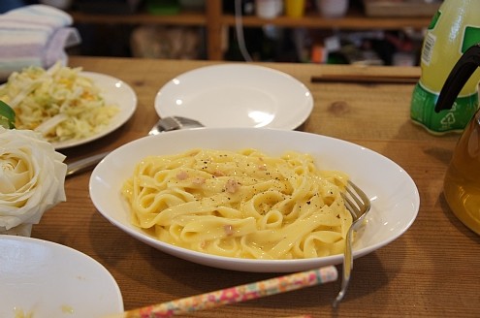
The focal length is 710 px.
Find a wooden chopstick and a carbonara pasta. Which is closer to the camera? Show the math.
Wooden chopstick: pixel (365, 79), depth ≈ 77.6 cm
Carbonara pasta: pixel (240, 204), depth ≈ 56.6 cm
Depths: 56.6 < 77.6
Closer to the camera: carbonara pasta
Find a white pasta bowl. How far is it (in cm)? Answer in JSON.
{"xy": [270, 143], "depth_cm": 62.6}
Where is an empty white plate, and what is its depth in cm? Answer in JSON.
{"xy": [237, 97], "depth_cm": 75.7}
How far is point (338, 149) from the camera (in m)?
0.610
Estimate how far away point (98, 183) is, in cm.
57.0
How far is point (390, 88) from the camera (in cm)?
76.7
